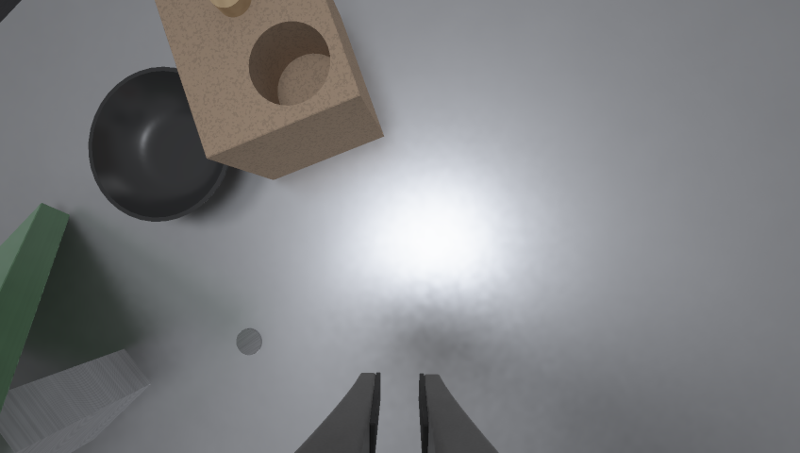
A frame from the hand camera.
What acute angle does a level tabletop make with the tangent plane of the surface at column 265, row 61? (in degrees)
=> 90
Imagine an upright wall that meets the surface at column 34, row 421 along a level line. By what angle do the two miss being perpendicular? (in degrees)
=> 90
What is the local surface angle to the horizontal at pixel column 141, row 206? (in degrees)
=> 56
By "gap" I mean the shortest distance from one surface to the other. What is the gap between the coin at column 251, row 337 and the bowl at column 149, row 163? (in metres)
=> 0.092
